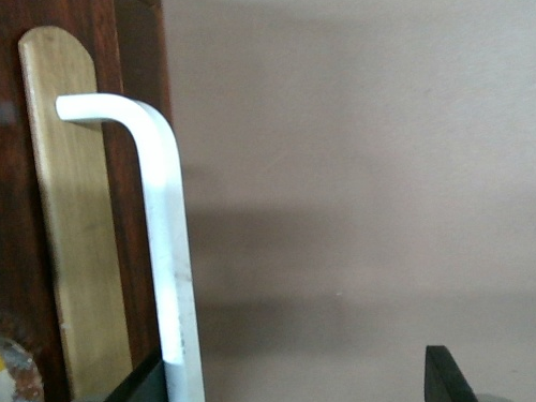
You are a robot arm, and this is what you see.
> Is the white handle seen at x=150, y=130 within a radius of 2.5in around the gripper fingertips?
no
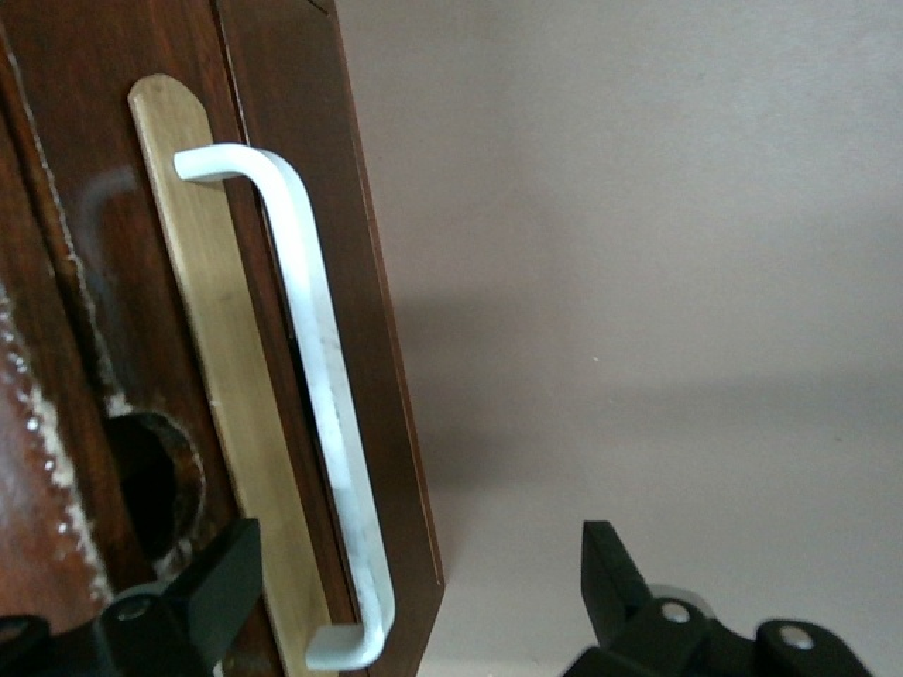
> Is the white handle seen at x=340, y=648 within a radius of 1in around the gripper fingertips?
no
